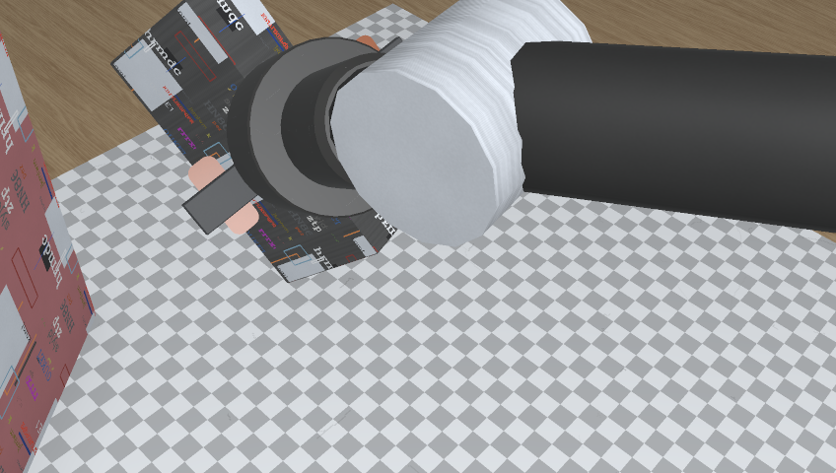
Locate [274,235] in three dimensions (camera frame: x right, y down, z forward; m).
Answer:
(-0.083, -0.001, 0.507)

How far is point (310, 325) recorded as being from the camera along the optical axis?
53.4cm

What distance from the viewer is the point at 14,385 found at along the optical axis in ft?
1.418

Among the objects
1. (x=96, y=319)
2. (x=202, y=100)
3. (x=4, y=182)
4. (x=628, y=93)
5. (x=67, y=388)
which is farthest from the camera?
(x=96, y=319)

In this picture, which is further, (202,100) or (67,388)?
(67,388)

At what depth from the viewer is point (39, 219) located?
17.47 inches

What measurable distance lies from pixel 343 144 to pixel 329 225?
24.0 cm

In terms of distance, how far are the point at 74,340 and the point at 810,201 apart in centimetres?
42.4

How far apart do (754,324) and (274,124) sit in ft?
1.156

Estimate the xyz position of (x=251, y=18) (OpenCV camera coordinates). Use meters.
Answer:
(-0.086, -0.112, 0.449)

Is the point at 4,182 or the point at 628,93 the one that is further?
the point at 4,182

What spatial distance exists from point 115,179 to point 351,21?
1.890 meters

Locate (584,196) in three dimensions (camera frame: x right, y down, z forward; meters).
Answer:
(0.043, -0.010, 0.226)

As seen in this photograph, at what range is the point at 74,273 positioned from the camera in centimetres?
49.3

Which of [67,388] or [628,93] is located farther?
[67,388]

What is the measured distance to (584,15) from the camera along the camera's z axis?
250.3 cm

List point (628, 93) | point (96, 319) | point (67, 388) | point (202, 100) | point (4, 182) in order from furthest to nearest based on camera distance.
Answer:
point (96, 319)
point (67, 388)
point (202, 100)
point (4, 182)
point (628, 93)

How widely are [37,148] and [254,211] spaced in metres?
0.122

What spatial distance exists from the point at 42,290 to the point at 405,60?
1.034 feet

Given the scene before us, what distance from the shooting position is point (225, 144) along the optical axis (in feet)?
1.567

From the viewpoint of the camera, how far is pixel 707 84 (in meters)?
0.200

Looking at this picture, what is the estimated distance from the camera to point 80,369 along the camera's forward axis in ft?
1.652

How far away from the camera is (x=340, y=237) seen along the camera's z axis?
1.570 ft
